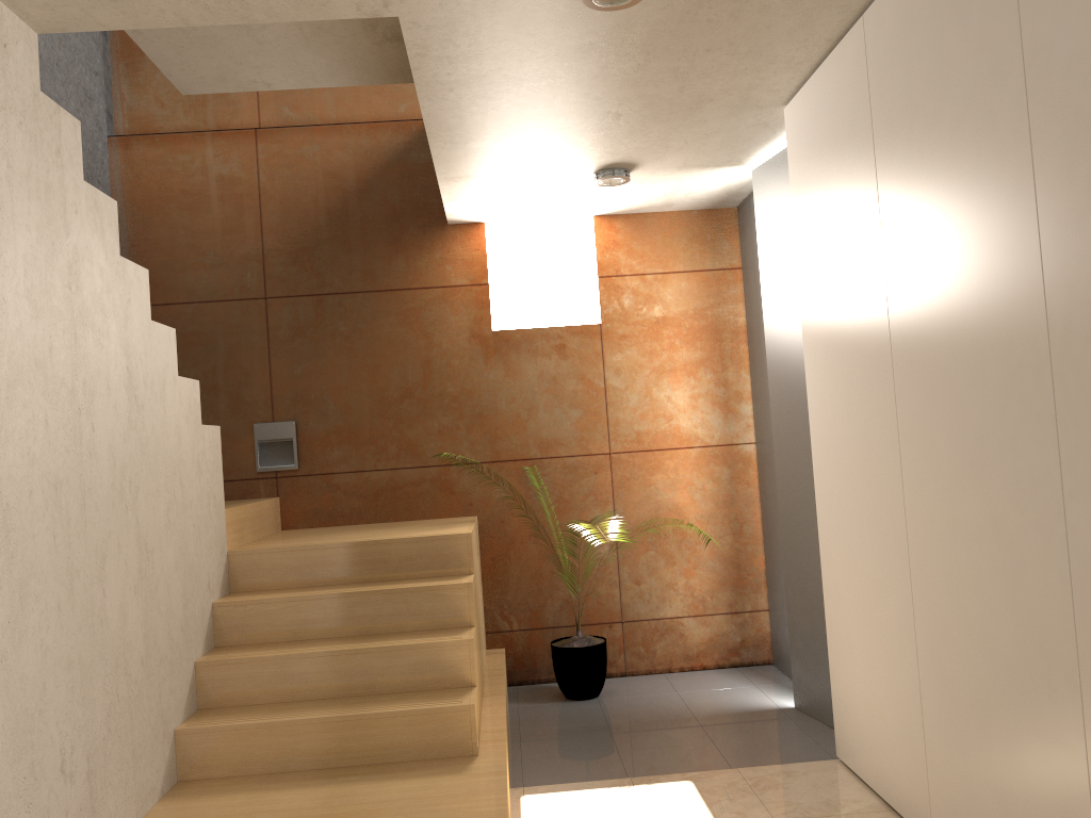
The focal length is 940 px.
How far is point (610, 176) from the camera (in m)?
4.390
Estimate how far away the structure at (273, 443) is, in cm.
511.1
